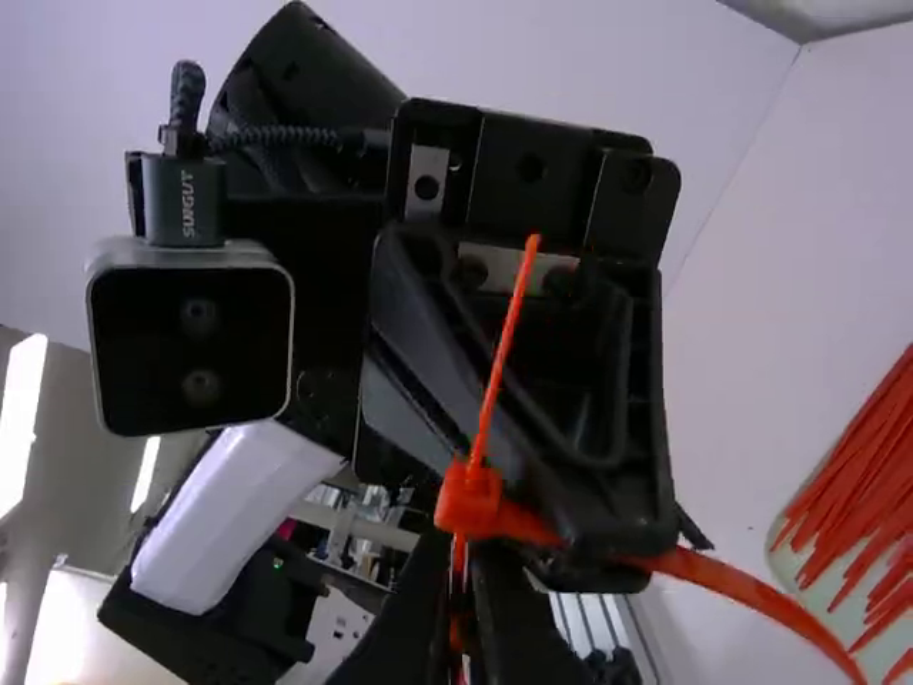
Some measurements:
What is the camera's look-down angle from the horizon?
Roughly 11°.
